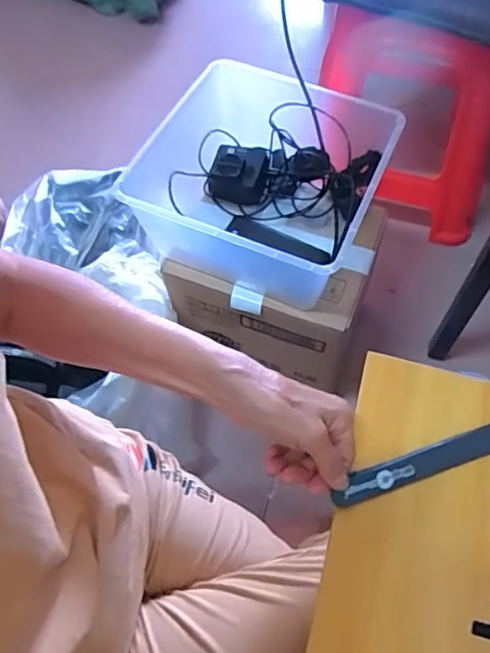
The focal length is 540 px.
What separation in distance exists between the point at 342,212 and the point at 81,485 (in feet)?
1.789

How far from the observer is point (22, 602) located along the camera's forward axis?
0.315 meters

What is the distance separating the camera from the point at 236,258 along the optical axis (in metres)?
0.763

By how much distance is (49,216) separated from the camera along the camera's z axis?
3.048ft

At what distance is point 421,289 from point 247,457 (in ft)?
1.664

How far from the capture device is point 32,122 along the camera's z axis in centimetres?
206.3

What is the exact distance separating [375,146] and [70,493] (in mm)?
611

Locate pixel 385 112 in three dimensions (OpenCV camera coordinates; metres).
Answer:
(0.196, -0.299, 0.720)

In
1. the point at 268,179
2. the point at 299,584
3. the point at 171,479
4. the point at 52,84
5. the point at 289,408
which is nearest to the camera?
the point at 289,408

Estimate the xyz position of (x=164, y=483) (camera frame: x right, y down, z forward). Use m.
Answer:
(-0.074, 0.145, 0.525)

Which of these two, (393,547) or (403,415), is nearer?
(393,547)

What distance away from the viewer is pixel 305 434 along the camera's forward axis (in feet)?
1.251

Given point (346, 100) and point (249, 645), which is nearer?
point (249, 645)

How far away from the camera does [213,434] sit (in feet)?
3.120

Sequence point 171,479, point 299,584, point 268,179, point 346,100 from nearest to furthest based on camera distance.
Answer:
point 299,584 → point 171,479 → point 346,100 → point 268,179

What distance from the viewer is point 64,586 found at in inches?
14.08

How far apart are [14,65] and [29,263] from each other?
187.4cm

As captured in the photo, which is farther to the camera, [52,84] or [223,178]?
[52,84]

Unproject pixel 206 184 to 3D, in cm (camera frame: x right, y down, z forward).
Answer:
(-5.7, -22.2, 83.0)

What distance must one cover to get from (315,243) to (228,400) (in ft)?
1.476

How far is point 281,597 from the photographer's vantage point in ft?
1.402

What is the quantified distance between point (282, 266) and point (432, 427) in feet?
1.172

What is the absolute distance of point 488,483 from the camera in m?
0.415
